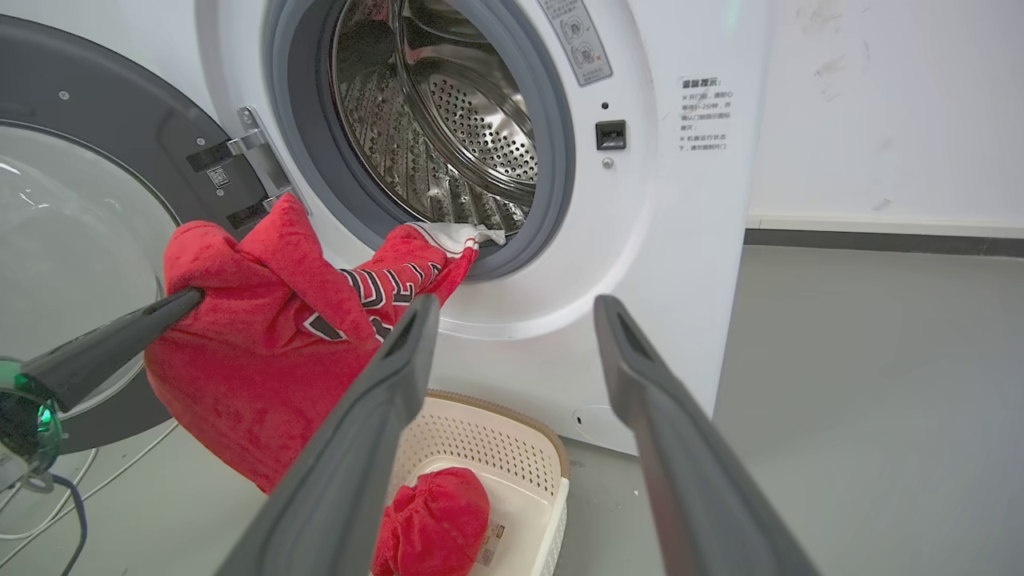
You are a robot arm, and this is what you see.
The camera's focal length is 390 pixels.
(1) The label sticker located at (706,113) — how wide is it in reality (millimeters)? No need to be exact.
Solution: 31 mm.
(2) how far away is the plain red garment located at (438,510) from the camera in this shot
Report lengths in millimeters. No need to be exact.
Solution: 492 mm.
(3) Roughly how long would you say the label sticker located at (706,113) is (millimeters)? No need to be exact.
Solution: 47 mm.
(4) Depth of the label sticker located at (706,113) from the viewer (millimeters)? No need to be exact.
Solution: 251 mm.
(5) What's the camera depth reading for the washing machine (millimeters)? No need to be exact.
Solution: 314 mm.
